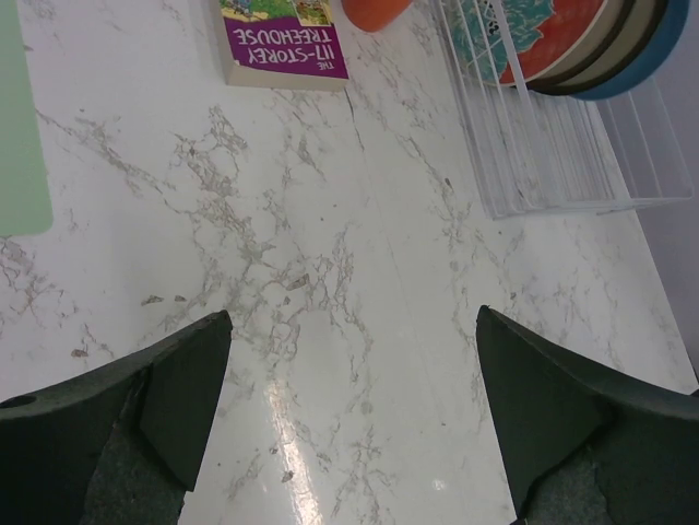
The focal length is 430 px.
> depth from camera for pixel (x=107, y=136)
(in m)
Looks like 0.355 meters.
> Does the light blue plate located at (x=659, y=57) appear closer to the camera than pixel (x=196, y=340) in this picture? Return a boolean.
False
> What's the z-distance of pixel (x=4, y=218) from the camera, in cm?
Around 30.8 centimeters.
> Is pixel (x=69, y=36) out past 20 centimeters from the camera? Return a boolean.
True
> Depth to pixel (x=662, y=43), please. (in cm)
Roughly 53.4 centimeters from the viewpoint.
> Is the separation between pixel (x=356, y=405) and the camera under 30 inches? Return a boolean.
True
